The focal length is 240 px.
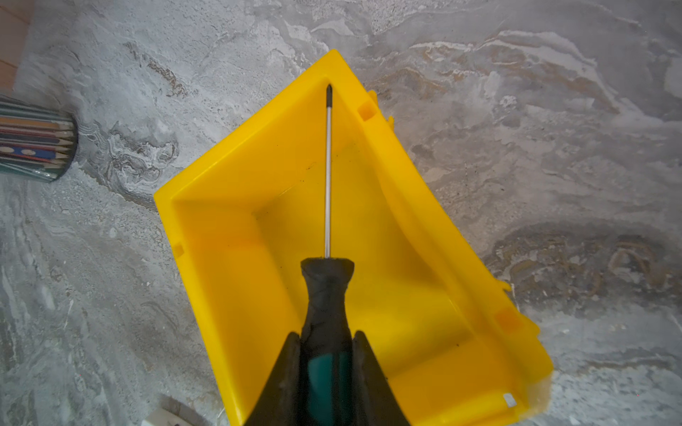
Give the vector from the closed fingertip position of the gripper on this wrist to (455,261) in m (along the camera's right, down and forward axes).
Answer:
(0.049, -0.032, -0.006)

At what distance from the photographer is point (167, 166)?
0.232 meters

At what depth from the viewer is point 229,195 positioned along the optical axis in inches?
6.09

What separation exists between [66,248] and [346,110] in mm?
341

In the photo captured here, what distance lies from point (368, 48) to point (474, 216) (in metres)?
0.139

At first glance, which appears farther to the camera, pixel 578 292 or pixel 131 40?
pixel 131 40

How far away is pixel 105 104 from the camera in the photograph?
0.270 metres

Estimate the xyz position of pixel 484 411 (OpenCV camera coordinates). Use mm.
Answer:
(67, 80, 101)

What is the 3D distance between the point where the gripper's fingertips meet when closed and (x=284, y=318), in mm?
80

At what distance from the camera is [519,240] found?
0.144 m

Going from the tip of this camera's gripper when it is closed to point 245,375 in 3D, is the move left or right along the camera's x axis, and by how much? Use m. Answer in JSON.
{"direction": "left", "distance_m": 0.040}

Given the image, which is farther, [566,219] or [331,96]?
[566,219]

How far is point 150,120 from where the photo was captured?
24.6 cm

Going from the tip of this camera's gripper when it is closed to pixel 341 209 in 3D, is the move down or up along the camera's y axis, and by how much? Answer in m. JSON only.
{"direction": "up", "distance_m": 0.050}

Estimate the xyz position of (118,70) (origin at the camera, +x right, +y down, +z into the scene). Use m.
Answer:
(-0.237, -0.147, 0.271)

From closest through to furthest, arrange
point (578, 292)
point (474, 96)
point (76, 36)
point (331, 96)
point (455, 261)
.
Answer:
1. point (455, 261)
2. point (331, 96)
3. point (578, 292)
4. point (474, 96)
5. point (76, 36)

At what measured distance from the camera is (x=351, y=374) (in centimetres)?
7.8

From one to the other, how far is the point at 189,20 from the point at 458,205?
30.3 cm

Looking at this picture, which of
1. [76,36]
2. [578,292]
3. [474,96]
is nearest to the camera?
[578,292]

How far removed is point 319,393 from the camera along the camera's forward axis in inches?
2.85

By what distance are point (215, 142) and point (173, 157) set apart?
4.9 centimetres

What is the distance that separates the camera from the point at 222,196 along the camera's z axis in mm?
151

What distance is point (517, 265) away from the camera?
143mm

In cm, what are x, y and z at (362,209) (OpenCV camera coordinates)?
(2.5, 0.0, 17.0)

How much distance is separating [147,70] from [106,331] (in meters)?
0.253

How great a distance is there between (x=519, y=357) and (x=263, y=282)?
0.456 ft

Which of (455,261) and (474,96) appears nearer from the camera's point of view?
(455,261)
